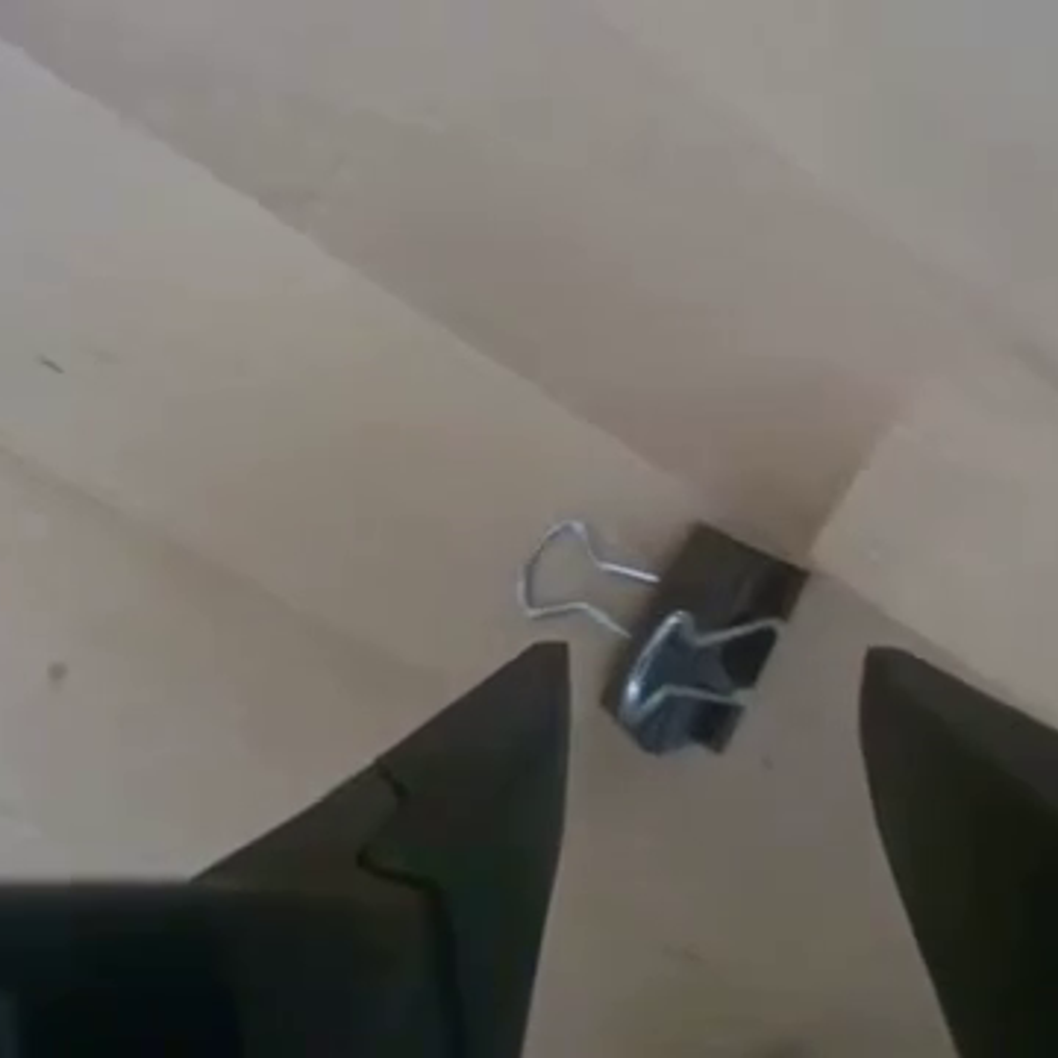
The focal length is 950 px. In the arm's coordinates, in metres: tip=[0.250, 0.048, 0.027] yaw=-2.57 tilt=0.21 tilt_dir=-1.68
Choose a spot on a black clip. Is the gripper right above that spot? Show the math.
Black clip: at (703, 636)
Spot straight below the gripper: (667, 602)
Offset right in the picture: about 0.005 m
Offset up in the picture: about -0.005 m
Picture right, in the arm's axes = (cos(yaw), sin(yaw)) = (cos(-2.57), sin(-2.57)) = (-0.841, -0.541)
Picture up, in the arm's axes = (-sin(yaw), cos(yaw)) = (0.541, -0.841)
Move = offset right * picture right + offset up * picture up = 0.005 * (-0.841, -0.541) + (-0.005) * (0.541, -0.841) = (-0.007, 0.001) m
New position = tip + move = (0.250, 0.048) + (-0.007, 0.001) = (0.243, 0.049) m
Length of the move = sqrt((-0.007)^2 + 0.001^2) = 0.007 m
Lined up (within 0.02 m)? 0.007 < 0.02, so yes
